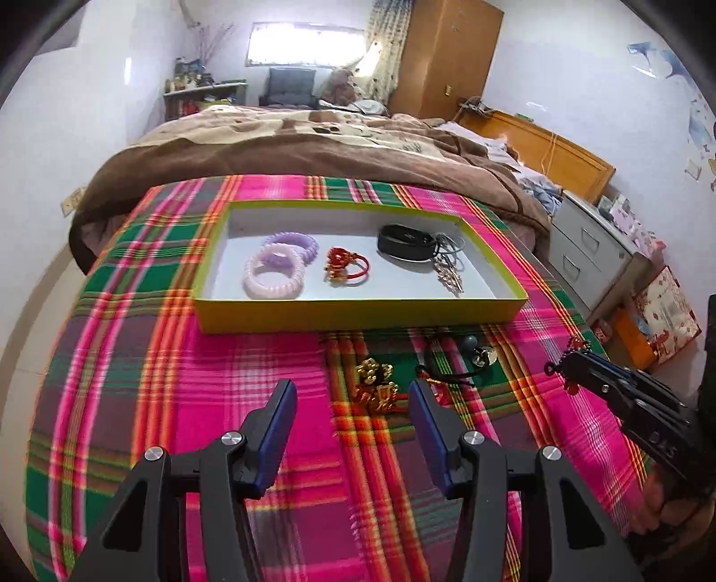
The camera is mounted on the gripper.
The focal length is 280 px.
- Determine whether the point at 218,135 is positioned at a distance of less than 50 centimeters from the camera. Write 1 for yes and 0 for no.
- 0
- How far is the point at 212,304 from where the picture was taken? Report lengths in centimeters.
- Roughly 15.5 centimeters from the viewpoint.
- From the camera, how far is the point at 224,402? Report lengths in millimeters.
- 147 millimeters from the camera.
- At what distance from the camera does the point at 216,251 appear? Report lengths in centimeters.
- Estimated at 21.1 centimeters.
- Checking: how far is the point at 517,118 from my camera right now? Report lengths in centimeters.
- Roughly 130.1 centimeters from the viewpoint.
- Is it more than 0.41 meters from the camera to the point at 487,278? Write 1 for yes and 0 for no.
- 0
